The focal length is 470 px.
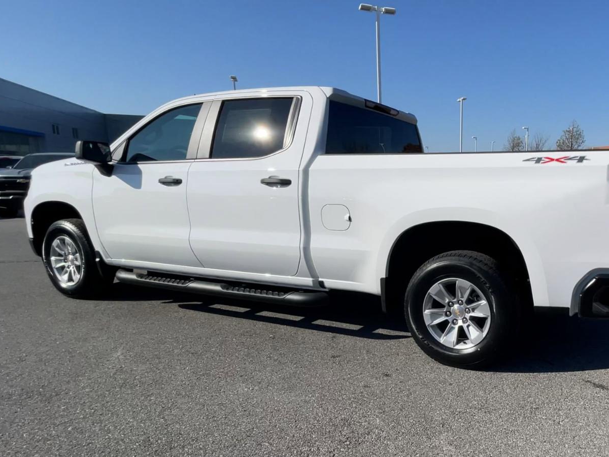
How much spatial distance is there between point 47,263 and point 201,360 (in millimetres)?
2852

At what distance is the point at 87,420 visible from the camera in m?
2.72

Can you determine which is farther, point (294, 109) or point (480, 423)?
point (294, 109)

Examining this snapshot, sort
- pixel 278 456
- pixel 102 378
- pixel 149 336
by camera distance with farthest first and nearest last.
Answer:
pixel 149 336 > pixel 102 378 > pixel 278 456

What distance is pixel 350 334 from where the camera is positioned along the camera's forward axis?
3974 mm

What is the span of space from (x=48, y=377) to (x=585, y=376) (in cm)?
362

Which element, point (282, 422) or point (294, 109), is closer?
point (282, 422)

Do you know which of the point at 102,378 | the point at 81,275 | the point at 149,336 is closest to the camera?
the point at 102,378

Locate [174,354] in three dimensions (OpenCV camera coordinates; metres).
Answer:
(-0.97, 0.95, 3.62)

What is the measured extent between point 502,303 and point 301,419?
1.46 m

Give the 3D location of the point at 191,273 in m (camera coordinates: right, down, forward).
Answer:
(-1.03, 0.41, 4.36)

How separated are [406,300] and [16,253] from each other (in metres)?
7.72

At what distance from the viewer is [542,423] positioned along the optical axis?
2495 mm

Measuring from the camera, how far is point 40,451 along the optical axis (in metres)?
2.45

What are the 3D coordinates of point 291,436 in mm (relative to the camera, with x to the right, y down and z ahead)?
(-68, 1097, 2480)

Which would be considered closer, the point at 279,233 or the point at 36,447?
the point at 36,447

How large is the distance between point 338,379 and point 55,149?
4579cm

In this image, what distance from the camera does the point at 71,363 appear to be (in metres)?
3.52

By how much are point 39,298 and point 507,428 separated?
16.2 ft

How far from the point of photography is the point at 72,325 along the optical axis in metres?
4.40

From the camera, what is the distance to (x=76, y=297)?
524 cm

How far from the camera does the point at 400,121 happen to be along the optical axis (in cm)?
481

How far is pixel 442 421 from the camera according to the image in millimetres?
2557
